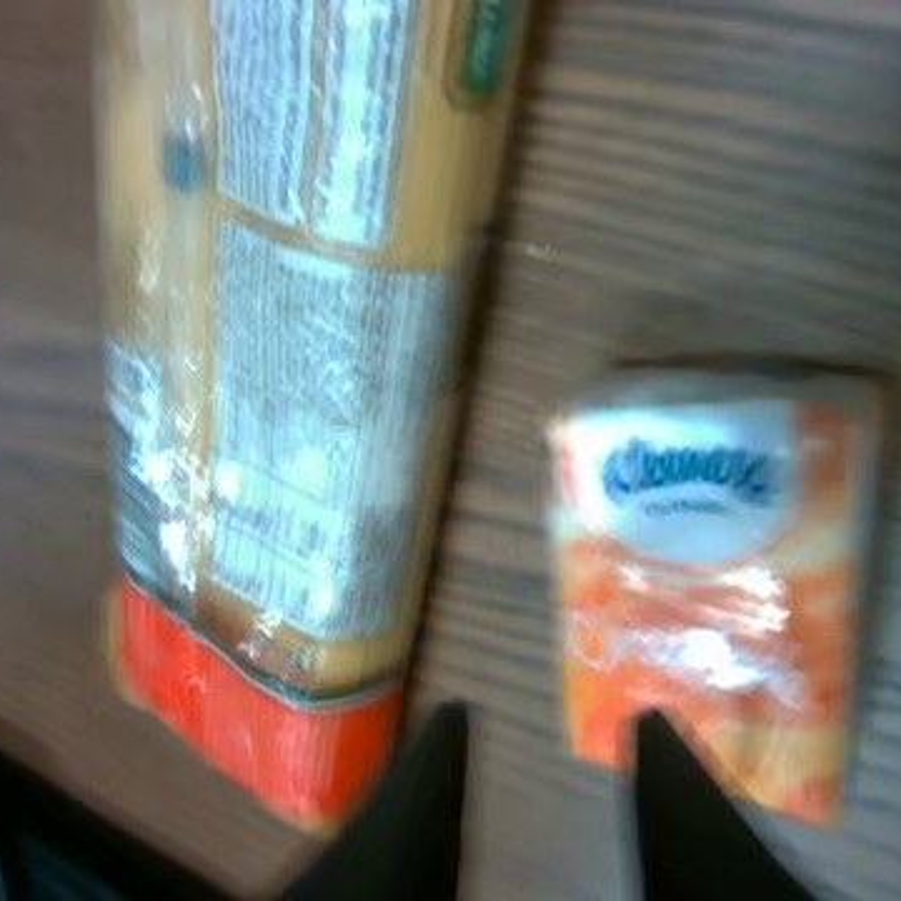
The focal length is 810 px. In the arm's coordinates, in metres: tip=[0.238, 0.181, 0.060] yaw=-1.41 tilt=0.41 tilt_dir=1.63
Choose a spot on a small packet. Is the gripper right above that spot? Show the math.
Small packet: at (709, 454)
Where the gripper would land: (659, 578)
Offset right in the picture: about 0.006 m
Offset up in the picture: about 0.022 m
Picture right, in the arm's axes = (cos(yaw), sin(yaw)) = (cos(-1.41), sin(-1.41)) = (0.160, -0.987)
Picture up, in the arm's axes = (-sin(yaw), cos(yaw)) = (0.987, 0.160)
Move = offset right * picture right + offset up * picture up = 0.006 * (0.160, -0.987) + 0.022 * (0.987, 0.160) = (0.023, -0.002) m
Goal = tip + move = (0.238, 0.181) + (0.023, -0.002) = (0.261, 0.179) m
Distance to move = sqrt(0.023^2 + (-0.002)^2) = 0.023 m
Lined up (within 0.02 m)? 0.023 >= 0.02, so no
